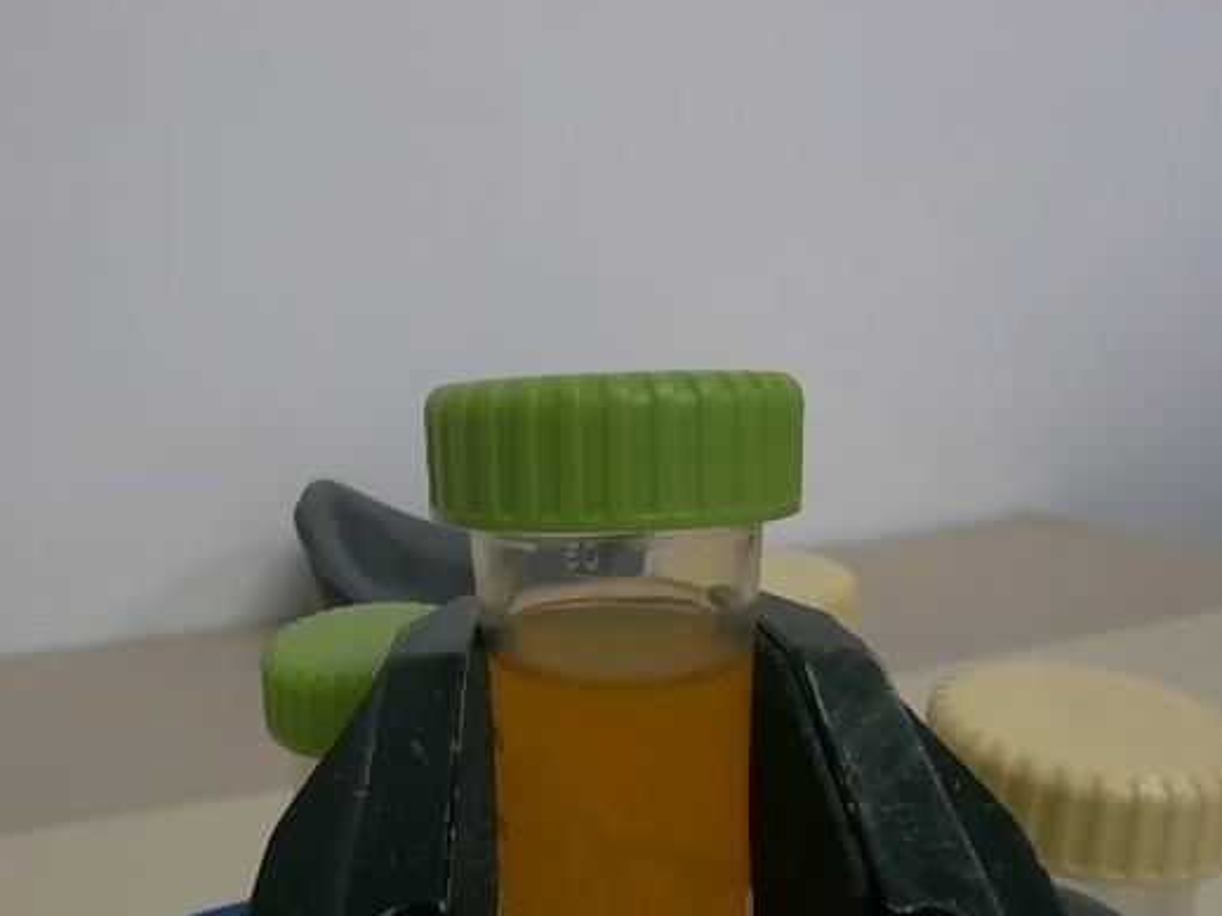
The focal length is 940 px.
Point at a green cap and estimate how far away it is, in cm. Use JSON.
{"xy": [667, 450], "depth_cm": 6.9}
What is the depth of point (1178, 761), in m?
0.110
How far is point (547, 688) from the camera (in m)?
0.080
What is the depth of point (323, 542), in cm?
44.7
